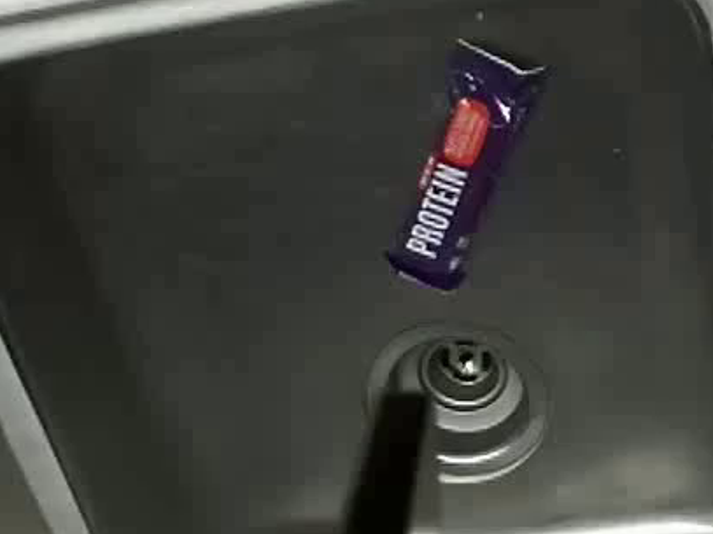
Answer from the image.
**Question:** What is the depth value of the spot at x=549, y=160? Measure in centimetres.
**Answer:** 68.9 centimeters.

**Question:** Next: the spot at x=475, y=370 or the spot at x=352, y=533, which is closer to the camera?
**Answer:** The spot at x=352, y=533.

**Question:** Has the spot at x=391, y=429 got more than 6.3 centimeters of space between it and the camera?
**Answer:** Yes.

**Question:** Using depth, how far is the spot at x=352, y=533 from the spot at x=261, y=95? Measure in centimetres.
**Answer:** 58.7 centimeters.

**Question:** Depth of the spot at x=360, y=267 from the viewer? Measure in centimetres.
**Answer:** 73.8 centimeters.

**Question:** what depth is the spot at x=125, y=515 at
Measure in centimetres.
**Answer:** 73.6 centimeters.

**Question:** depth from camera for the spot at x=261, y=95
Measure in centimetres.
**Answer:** 70.0 centimeters.

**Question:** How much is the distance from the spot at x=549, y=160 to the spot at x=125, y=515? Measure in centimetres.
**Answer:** 30.7 centimeters.

